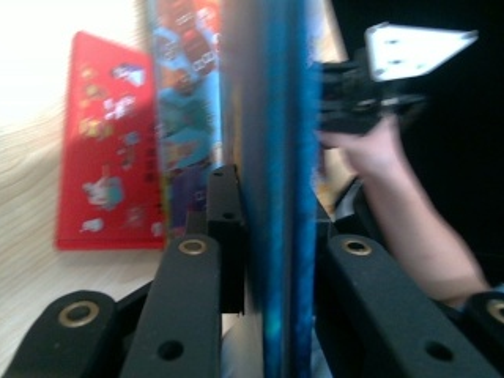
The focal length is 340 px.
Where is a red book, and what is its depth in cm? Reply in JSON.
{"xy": [111, 211], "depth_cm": 28.6}
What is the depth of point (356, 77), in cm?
34.1
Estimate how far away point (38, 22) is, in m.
0.263
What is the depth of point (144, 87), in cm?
30.9
